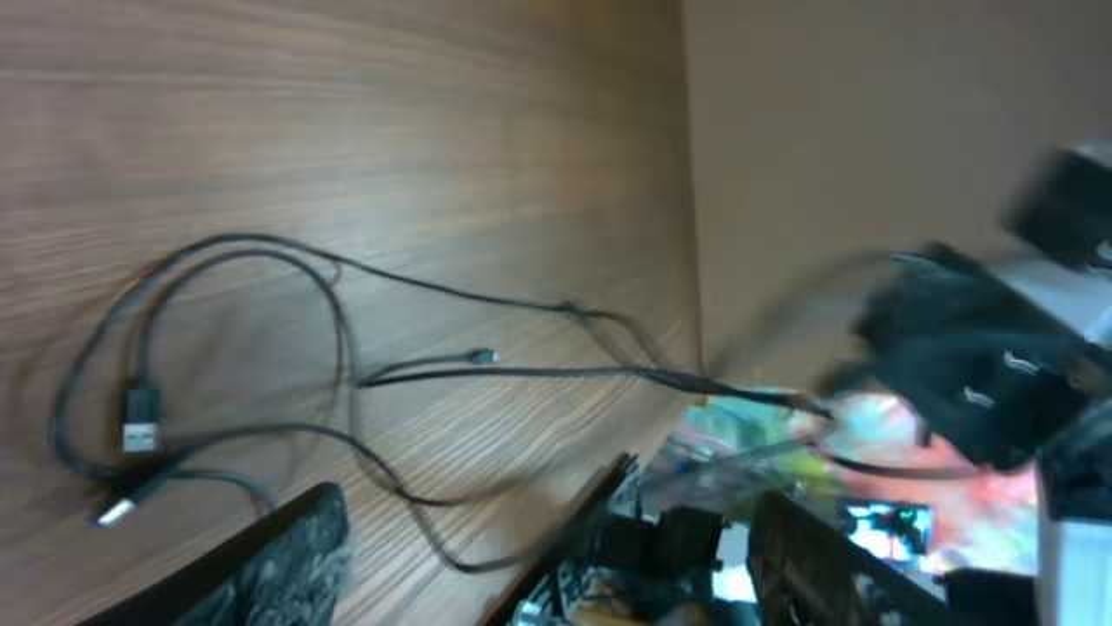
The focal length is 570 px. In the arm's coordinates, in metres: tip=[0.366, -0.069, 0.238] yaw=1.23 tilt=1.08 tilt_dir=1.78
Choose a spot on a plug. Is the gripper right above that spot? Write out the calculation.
Plug: pixel (145, 399)
Going straight down, the gripper lands at: (31, 397)
Error right in the image ≈ 0.041 m
Error up in the image ≈ -0.005 m
Image right, in the arm's axes = (cos(yaw), sin(yaw)) = (cos(1.23), sin(1.23)) = (0.334, 0.942)
Image up, in the arm's axes = (-sin(yaw), cos(yaw)) = (-0.942, 0.334)
Move = error right × image right + error up × image up = 0.041 × (0.334, 0.942) + (-0.005) × (-0.942, 0.334) = (0.018, 0.037) m
New position = tip + move = (0.366, -0.069) + (0.018, 0.037) = (0.384, -0.032) m
Distance to move = √(0.018² + 0.037²) = 0.041 m
Lined up (within 0.02 m)? 0.041 ≥ 0.02, so no
